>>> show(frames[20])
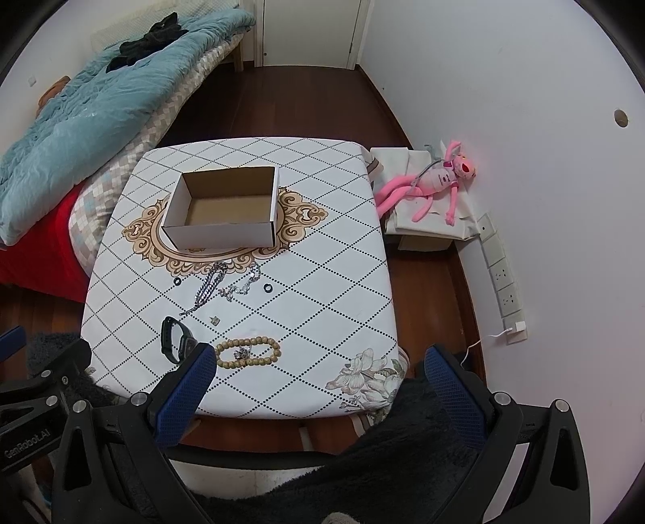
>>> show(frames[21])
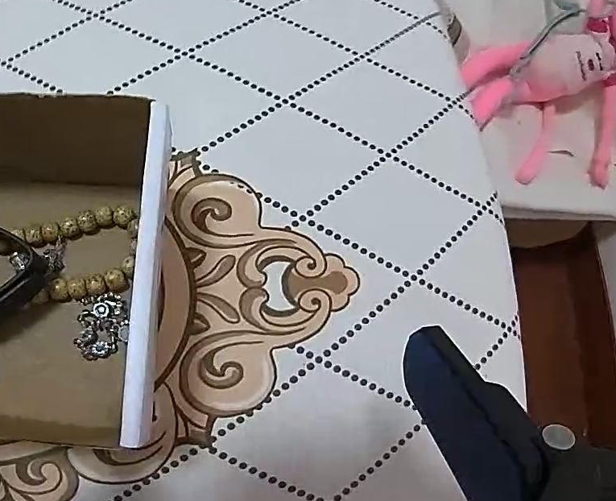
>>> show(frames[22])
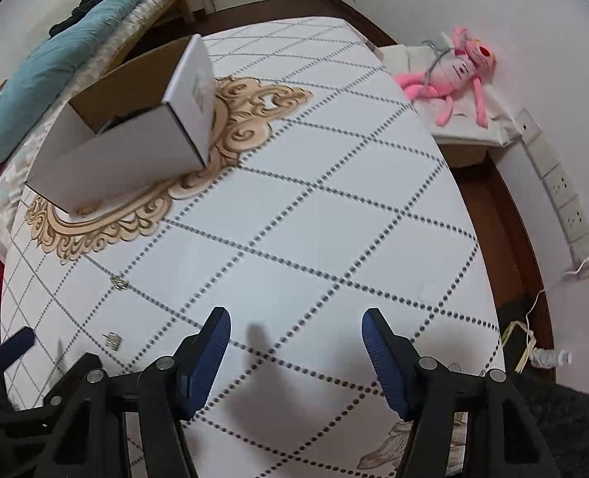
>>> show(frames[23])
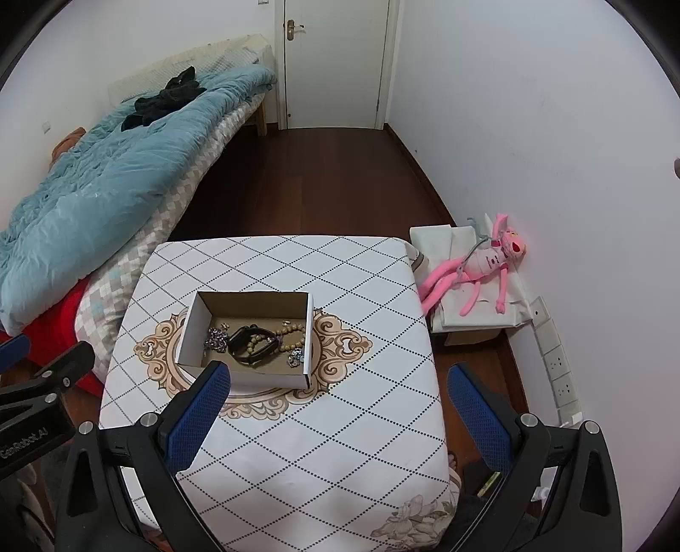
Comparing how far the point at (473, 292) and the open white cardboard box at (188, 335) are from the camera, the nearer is the open white cardboard box at (188, 335).
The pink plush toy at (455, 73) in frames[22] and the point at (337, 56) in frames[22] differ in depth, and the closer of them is the point at (337, 56) in frames[22].
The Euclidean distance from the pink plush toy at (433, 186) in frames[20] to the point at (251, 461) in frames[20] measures 92.9 centimetres.
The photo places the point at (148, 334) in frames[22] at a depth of 14.2 centimetres.
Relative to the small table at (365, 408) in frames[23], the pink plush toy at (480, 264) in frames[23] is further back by 41.7 centimetres.
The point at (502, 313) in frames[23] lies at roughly 70.5 centimetres from the camera.
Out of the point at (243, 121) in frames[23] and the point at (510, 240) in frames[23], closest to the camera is the point at (510, 240) in frames[23].
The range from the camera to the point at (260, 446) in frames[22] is 11.2 centimetres.
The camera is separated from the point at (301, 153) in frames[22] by 18.0 centimetres.
